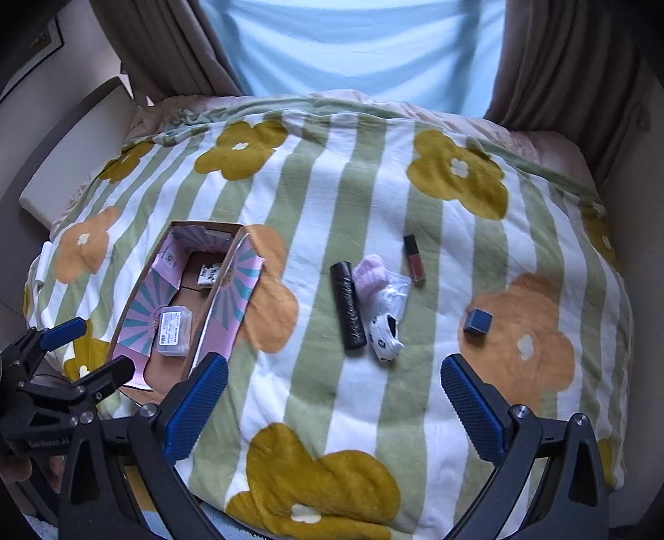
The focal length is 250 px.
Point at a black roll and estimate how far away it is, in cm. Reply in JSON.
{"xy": [347, 309], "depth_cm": 40.8}
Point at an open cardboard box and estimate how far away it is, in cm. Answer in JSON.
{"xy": [137, 286], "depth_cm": 34.7}
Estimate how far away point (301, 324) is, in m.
0.416
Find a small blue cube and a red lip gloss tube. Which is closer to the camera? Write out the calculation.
Small blue cube: pixel (477, 322), depth: about 36.9 cm
Red lip gloss tube: pixel (413, 257), depth: about 43.1 cm
Depths: 36.9 < 43.1
Closer to the camera: small blue cube
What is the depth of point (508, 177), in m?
0.463
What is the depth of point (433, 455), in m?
0.280
